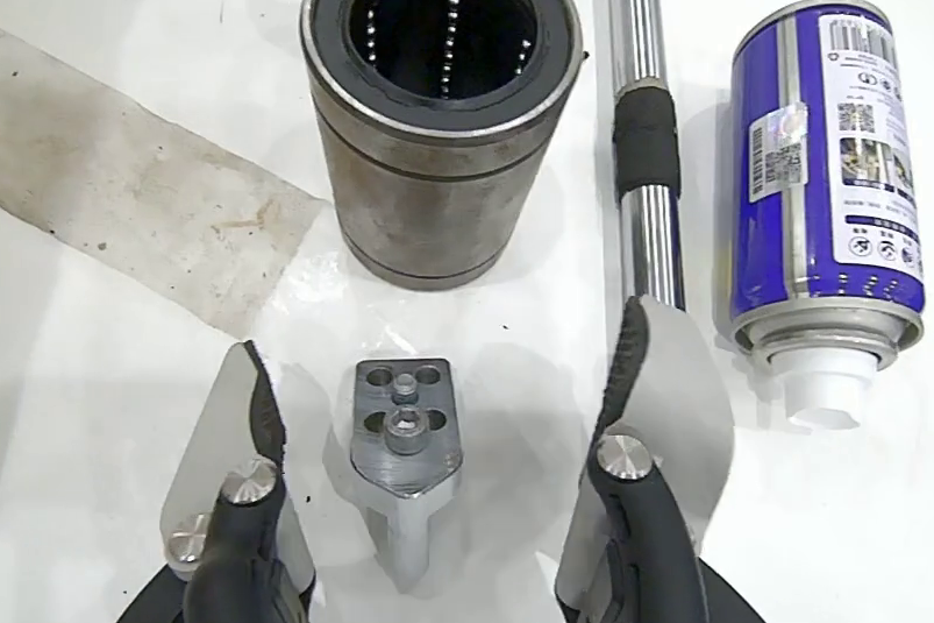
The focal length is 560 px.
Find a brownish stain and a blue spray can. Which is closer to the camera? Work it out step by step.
Brownish stain: at (73, 156), depth ~ 15.9 cm
Blue spray can: at (828, 183), depth ~ 12.8 cm
Depths: 12.8 < 15.9
Closer: blue spray can
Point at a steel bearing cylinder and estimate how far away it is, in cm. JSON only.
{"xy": [440, 107], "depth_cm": 9.8}
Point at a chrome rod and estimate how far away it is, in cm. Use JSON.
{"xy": [644, 91], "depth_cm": 16.2}
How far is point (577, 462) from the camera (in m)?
0.149
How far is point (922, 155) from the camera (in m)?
0.187
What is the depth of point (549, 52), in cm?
10.3
